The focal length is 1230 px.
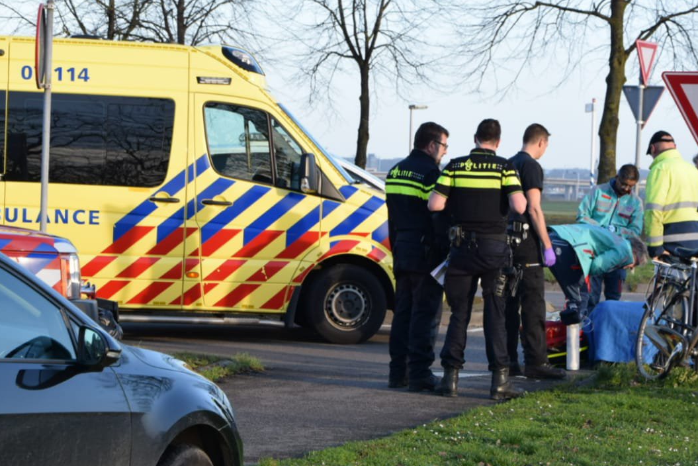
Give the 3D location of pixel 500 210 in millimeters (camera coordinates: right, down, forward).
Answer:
(1095, -160, 8867)

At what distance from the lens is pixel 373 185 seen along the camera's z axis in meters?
13.9

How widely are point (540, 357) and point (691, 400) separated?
1555 mm

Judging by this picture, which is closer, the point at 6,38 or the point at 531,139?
the point at 531,139

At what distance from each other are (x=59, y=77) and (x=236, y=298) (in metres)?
2.78

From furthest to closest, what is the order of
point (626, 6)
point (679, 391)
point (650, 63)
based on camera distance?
point (626, 6), point (650, 63), point (679, 391)

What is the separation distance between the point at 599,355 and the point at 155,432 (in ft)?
22.7

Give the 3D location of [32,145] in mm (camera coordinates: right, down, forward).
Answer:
(-3060, -849, 12015)

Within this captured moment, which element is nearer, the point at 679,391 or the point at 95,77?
the point at 679,391

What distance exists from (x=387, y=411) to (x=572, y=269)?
3.20 meters

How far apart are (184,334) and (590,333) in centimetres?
480

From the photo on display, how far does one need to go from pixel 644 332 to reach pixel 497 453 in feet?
11.4

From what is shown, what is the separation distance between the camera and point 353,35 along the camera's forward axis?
26.7 meters

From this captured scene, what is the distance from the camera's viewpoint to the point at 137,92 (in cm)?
1217

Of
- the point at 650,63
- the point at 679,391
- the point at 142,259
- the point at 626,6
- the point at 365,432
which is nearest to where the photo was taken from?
the point at 365,432

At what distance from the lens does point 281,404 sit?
28.6ft

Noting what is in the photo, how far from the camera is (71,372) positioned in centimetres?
403

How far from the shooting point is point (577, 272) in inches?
436

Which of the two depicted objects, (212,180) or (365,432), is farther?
(212,180)

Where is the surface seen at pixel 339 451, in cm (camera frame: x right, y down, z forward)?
(-5, 118, 671)

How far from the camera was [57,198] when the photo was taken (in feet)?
39.6

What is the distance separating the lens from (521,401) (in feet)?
28.5

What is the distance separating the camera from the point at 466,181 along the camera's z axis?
29.0 ft
